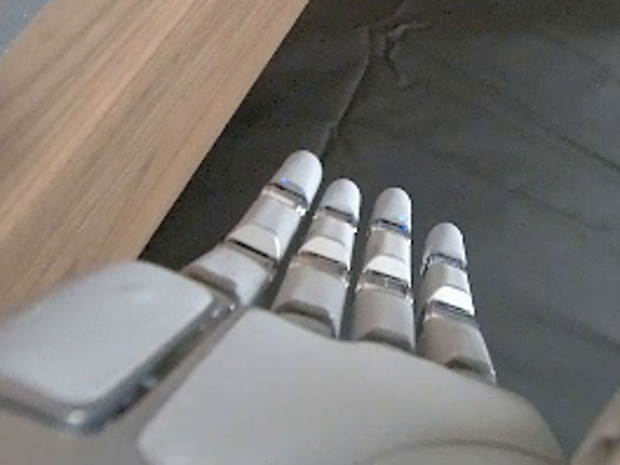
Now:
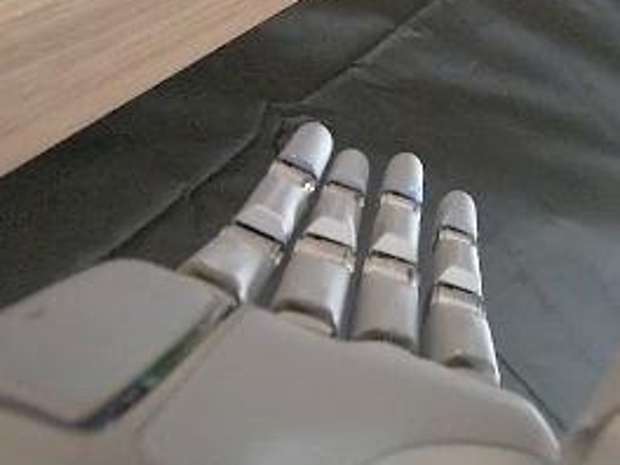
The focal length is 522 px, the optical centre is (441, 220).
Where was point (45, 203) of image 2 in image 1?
[237, 174]
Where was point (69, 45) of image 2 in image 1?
[226, 19]
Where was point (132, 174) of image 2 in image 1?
[289, 129]
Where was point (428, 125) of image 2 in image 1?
out of view
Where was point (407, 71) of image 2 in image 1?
out of view
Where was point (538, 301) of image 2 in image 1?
out of view
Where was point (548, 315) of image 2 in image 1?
out of view
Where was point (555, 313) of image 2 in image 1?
out of view
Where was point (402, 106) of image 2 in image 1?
out of view
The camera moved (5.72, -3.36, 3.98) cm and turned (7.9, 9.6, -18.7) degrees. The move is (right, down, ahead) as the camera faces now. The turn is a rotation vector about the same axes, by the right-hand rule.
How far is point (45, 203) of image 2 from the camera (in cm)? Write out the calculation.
In image 1: (237, 174)
Lens distortion: small
Corrected for the turn = (237, 174) rotated by (-7.9, -9.6, 18.7) degrees = (149, 162)
Disparity in x = 149 - 45 = 104 px
Pixels from centre = 149 - 441 = -292 px
Depth = (focal length * move right - pixels from centre * move ahead) / disparity = (522 * 5.72 - (-292) * 3.98) / 104 = (2985.84 - (-1162.16)) / 104 = 4148 / 104 = 39.9 cm
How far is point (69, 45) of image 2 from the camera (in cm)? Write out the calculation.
In image 1: (226, 19)
Lens distortion: small, but non-square pixels can throw off triangulation
Estimated depth ~ 31.4 cm
